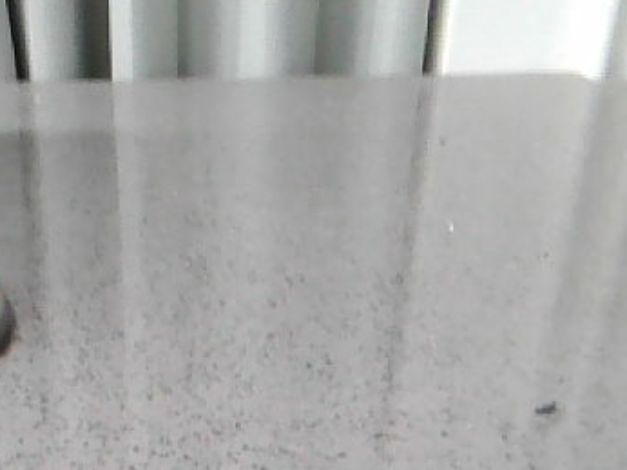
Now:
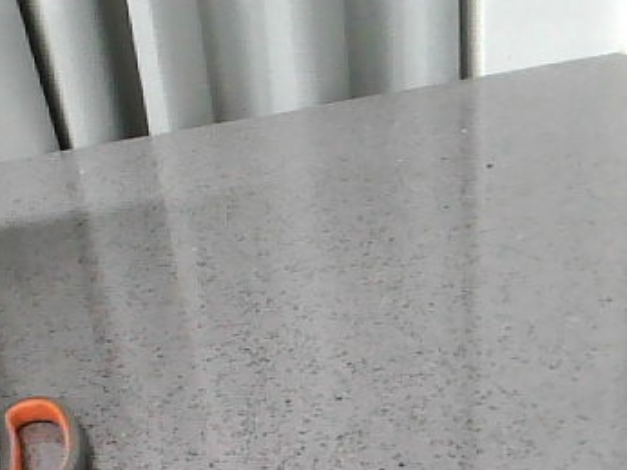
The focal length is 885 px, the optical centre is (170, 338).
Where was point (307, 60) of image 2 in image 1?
[277, 29]
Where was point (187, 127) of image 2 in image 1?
[150, 77]
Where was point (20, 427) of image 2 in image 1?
out of view
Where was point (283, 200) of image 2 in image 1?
[238, 145]
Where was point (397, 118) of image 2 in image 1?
[358, 96]
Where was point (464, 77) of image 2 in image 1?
[426, 72]
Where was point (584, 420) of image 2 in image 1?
[511, 344]
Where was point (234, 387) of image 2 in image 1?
[169, 285]
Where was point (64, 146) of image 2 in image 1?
[22, 77]
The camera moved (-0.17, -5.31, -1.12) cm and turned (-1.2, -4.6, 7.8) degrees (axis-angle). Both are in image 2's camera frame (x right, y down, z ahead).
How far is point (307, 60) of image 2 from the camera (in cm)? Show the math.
Same point in image 1: (277, 29)
Lens distortion: small
Without the rotation = (277, 29) rotated by (1.2, 4.6, -7.8) degrees = (306, -12)
Parallax in y = -12 − 60 = -72 px
Pixels from centre = -12 − 338 = -350 px
Depth = (focal length × move down − pixels from centre × move ahead) ÷ parallax = (885 × (-5.31) − (-350) × (-1.12)) ÷ (-72) = (-4699.35 − 392) ÷ (-72) = -5091.35 ÷ (-72) = 70.7 cm
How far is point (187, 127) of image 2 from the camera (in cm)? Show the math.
Same point in image 1: (150, 77)
Lens distortion: small
Without the rotation = (150, 77) rotated by (1.2, 4.6, -7.8) degrees = (184, 57)
Parallax in y = 57 − 127 = -70 px
Pixels from centre = 57 − 338 = -281 px
Depth = (focal length × move down − pixels from centre × move ahead) ÷ parallax = (885 × (-5.31) − (-281) × (-1.12)) ÷ (-70) = (-4699.35 − 314.72) ÷ (-70) = -5014.07 ÷ (-70) = 71.6 cm
